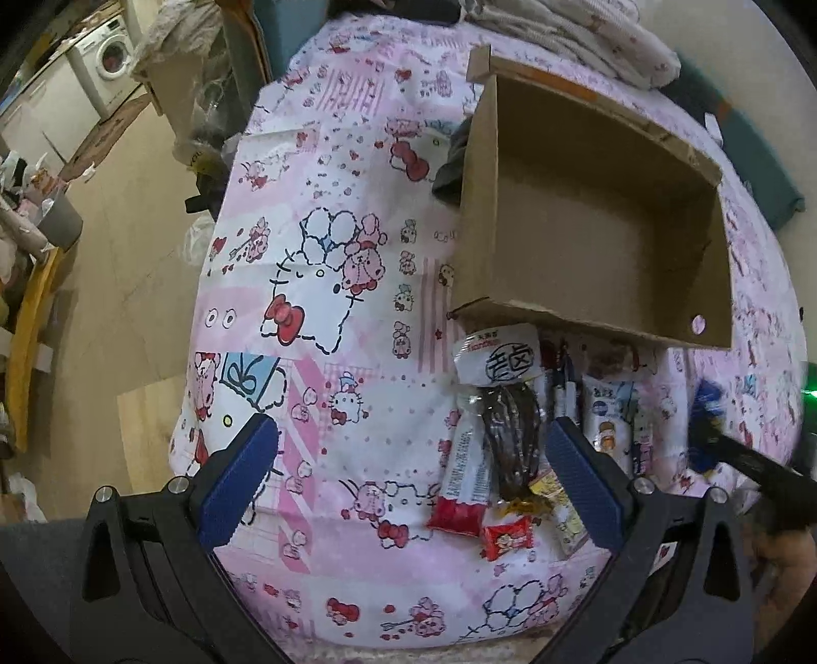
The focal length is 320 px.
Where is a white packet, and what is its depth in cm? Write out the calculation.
Location: (498, 357)
Edges: (492, 327), (501, 384)
Apparent size = √((501 - 492)² + (384 - 327)²) = 58 px
True size ≈ 4.3 cm
Depth = focal length · true size / apparent size = 320 · 4.3 / 58 = 23.7 cm
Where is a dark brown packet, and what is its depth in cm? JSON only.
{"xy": [513, 439], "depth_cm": 20.8}
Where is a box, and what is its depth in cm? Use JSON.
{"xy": [602, 229], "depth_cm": 28.0}
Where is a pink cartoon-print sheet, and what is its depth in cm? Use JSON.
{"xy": [317, 285], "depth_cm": 25.2}
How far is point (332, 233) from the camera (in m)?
0.271
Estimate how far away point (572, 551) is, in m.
0.184
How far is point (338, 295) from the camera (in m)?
0.251
